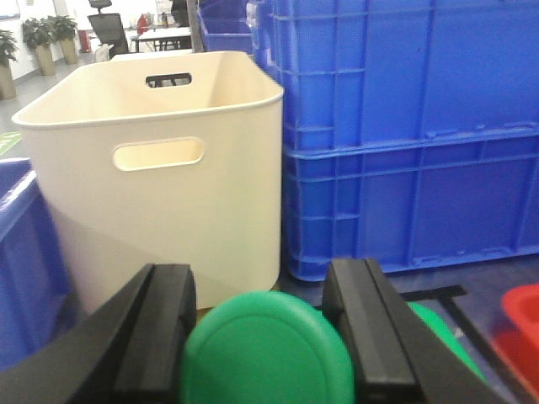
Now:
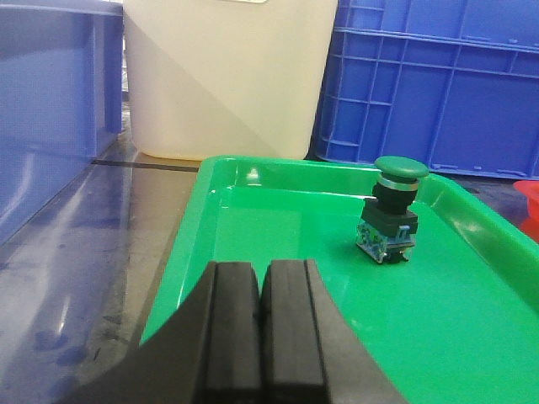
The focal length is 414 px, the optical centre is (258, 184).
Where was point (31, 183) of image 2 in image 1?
out of view
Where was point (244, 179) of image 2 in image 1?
hidden
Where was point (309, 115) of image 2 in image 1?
[273, 246]
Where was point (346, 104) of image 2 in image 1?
[311, 223]
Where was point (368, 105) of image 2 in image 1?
[334, 221]
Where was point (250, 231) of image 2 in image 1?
out of view
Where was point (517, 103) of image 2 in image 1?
[494, 186]
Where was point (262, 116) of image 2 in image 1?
[222, 264]
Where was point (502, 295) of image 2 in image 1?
out of view
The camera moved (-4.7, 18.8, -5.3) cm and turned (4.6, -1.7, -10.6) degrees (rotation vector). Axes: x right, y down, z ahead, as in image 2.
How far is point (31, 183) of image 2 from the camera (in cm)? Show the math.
In image 1: out of view, so can't triangulate
Depth by eye ≈ 32.3 cm
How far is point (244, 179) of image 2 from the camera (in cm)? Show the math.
In image 1: hidden, so can't triangulate
Depth by eye ≈ 42.8 cm
